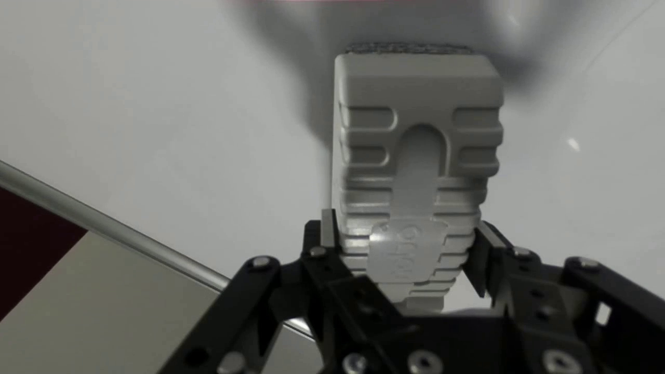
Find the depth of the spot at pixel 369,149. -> Somewhere near 13.1 cm.
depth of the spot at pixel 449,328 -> 9.4 cm or so.
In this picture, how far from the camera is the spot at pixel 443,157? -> Estimated at 13.5 cm.
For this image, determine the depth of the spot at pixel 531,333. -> Looks like 8.4 cm.
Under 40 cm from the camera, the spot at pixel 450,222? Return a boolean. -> true
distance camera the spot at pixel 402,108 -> The spot at pixel 402,108 sits about 12.6 cm away.
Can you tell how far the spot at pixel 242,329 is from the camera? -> I'd estimate 9.5 cm.
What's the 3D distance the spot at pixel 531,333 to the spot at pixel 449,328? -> ~1.8 cm
